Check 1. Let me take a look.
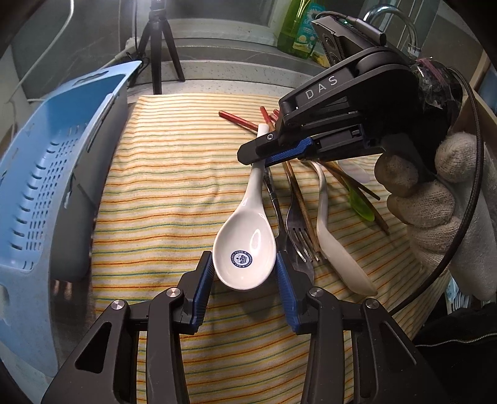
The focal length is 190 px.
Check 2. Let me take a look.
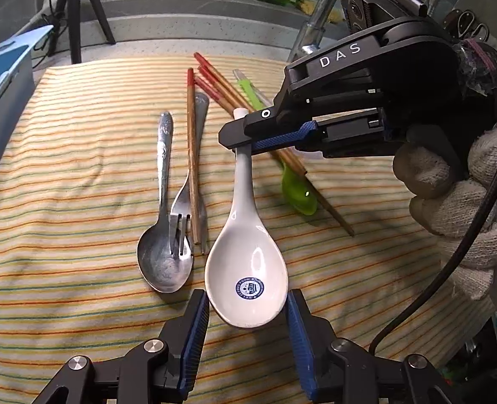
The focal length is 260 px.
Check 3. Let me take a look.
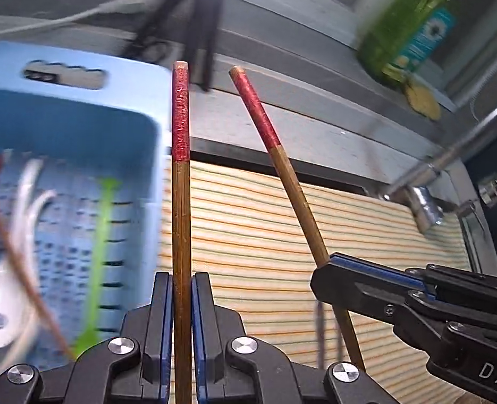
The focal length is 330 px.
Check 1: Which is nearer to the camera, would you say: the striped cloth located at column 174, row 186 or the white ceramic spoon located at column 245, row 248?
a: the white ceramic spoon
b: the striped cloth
a

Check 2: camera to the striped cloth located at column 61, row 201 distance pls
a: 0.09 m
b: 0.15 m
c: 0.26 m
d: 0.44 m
b

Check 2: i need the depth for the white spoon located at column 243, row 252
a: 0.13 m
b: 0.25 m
a

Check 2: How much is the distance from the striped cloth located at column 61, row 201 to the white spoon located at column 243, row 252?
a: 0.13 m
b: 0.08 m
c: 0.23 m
a

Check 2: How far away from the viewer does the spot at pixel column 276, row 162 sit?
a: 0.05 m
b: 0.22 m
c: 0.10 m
b

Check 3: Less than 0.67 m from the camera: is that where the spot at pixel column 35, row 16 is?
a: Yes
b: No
a

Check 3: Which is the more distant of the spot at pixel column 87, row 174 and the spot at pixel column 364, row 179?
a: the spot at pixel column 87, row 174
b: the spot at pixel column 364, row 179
b

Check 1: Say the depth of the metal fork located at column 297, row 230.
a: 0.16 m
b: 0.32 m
a

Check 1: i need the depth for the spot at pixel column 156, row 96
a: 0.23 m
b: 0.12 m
a

